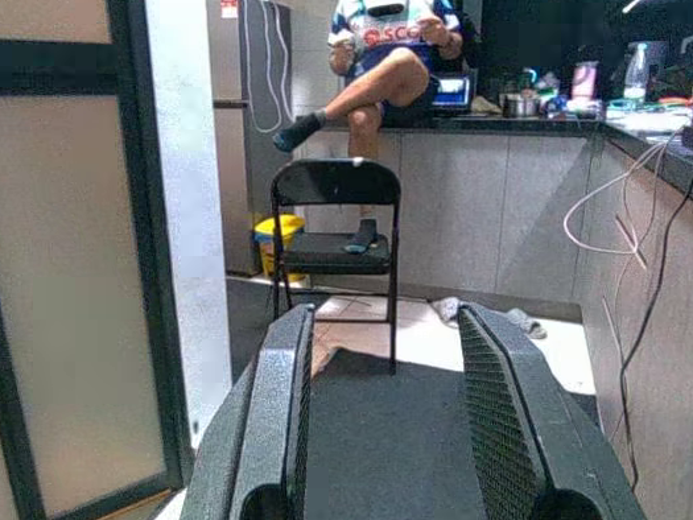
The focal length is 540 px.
point (36, 279) or the person at (387, 37) farther away ... the person at (387, 37)
distance between the person at (387, 37) and point (679, 188) ... 1.190 metres
point (647, 186) camera depth ... 1.130 metres
real distance point (133, 190) to point (126, 284) ... 0.185 metres
point (126, 284) depth (from camera) ... 1.038 metres
point (3, 291) distance from viewpoint ... 0.906 metres
closer to camera (point (679, 188) vs point (206, 209)) ... point (679, 188)
